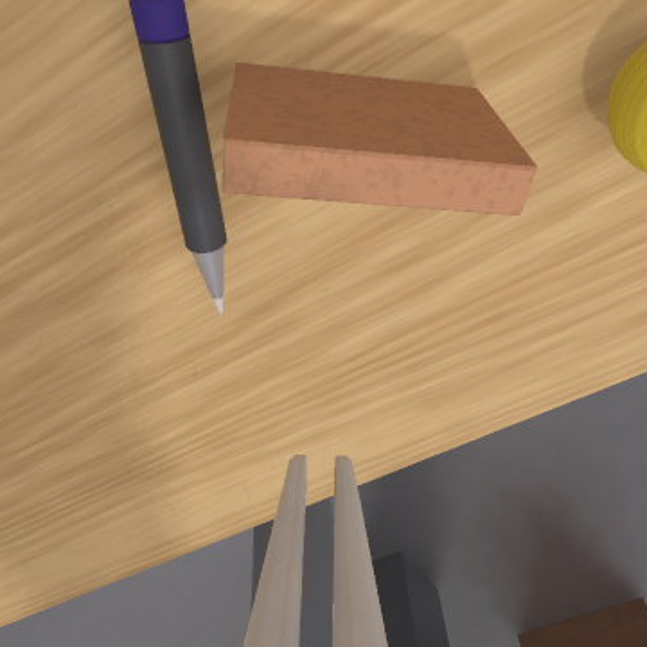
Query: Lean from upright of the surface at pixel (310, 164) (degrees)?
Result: 90
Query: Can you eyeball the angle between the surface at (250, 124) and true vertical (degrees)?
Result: 0
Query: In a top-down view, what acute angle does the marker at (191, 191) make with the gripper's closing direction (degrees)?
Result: 86
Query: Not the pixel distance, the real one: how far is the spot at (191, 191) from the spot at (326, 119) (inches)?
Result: 2.3
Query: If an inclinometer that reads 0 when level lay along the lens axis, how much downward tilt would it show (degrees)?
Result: 50
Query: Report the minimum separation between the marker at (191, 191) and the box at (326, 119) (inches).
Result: 0.3
